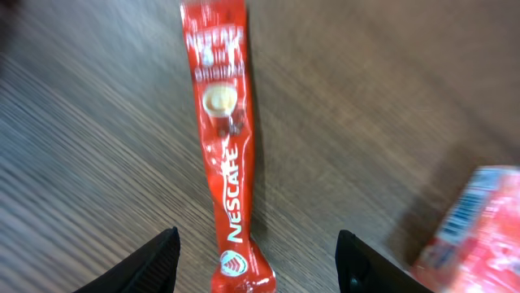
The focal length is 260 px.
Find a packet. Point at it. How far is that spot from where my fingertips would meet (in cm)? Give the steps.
Where the fingertips would meet: at (256, 242), depth ≈ 9.5 cm
Packet: at (214, 19), depth ≈ 13.7 cm
Forward = object depth - fingertip depth = 13.7 - 9.5 = 4.2 cm
Right of the fingertips ≈ -2.2 cm
Down from the fingertips ≈ -10.1 cm
Total distance = √(forward² + right² + down²) = √(4.2² + (-2.2)² + (-10.1)²) = 11.2 cm
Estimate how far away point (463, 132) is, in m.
0.148
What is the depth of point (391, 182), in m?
0.149
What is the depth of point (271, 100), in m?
0.145
